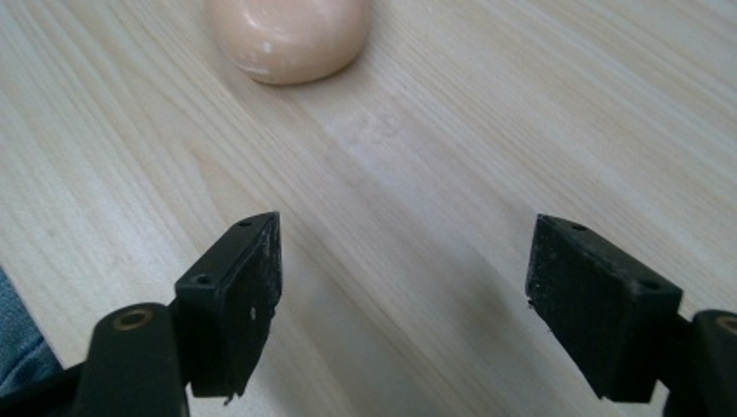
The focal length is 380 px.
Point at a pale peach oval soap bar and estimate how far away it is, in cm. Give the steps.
Location: (291, 39)
Opposite edges: (219, 41), (364, 41)
Size in pixels = 364 - 219 = 145 px
Physical size ~ 4.9 cm
Distance from the camera = focal length * physical size / size in pixels = 380 * 4.9 / 145 = 12.8 cm
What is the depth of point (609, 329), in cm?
6.8
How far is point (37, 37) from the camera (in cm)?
14.7
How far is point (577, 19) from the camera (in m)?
0.151
